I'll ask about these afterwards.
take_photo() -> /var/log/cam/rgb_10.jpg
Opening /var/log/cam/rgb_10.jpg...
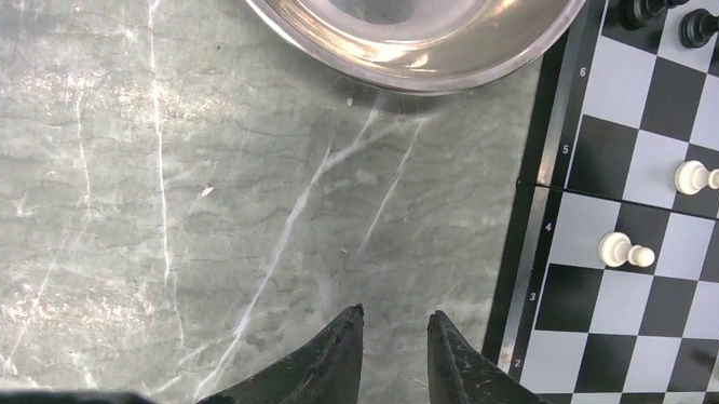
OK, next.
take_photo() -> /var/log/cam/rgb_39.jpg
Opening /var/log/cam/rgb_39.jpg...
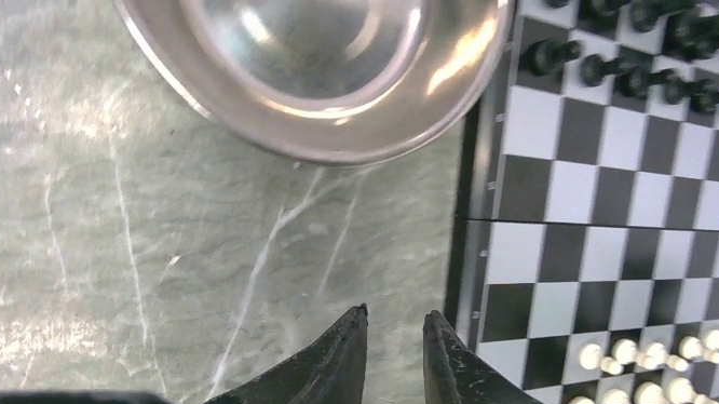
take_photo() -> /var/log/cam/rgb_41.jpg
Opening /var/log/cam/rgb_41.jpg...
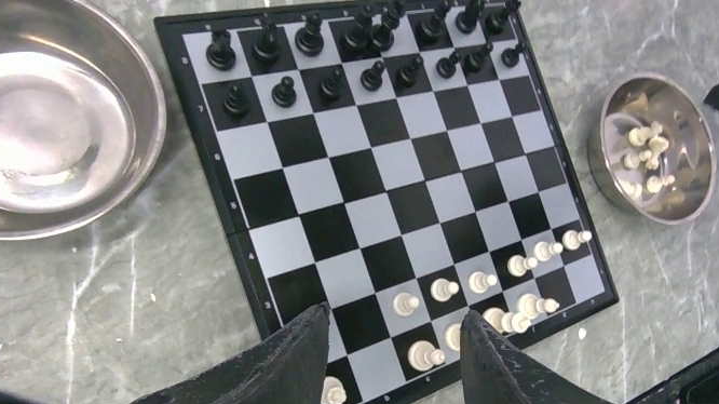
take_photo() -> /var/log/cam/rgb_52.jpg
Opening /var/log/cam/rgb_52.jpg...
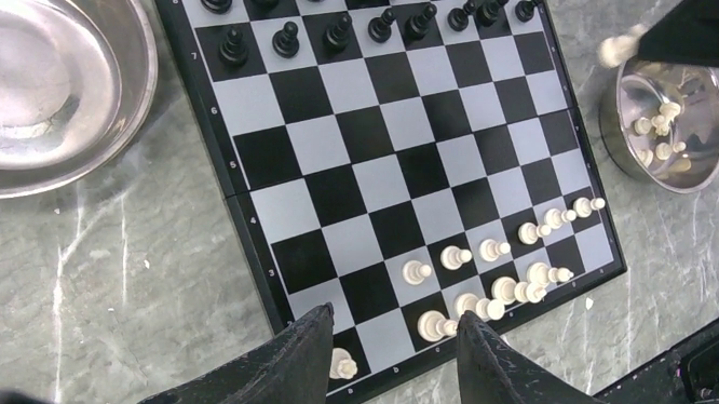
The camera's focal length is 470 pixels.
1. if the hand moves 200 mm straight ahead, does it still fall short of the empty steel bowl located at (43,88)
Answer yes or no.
No.
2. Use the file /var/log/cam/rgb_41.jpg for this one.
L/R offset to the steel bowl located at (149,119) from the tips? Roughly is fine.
146 mm left.
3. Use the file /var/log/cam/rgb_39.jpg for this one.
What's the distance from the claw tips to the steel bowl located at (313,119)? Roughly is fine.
93 mm.
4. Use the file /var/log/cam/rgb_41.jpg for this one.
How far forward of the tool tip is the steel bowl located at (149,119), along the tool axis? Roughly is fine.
148 mm.
